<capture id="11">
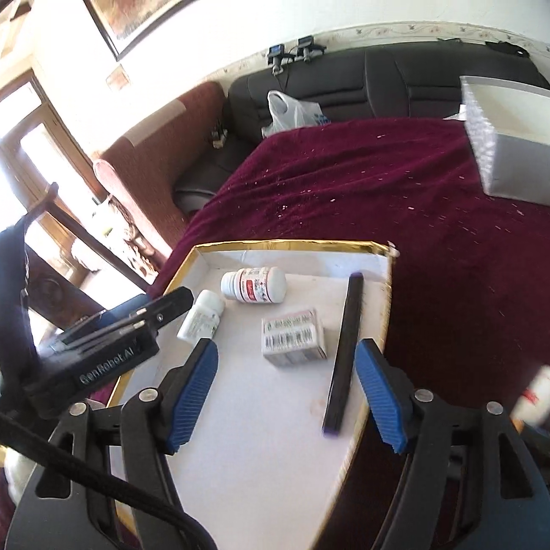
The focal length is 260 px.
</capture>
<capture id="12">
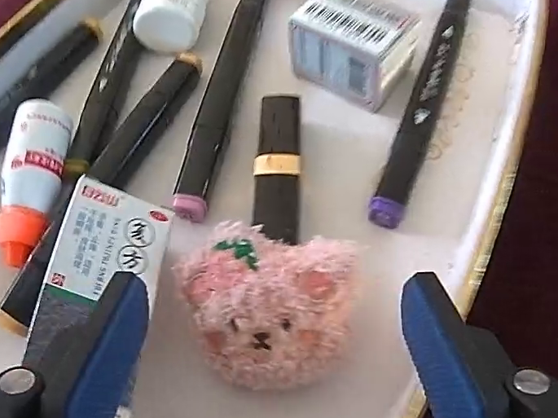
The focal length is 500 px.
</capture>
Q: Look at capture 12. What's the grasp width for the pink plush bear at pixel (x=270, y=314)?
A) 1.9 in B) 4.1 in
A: A)
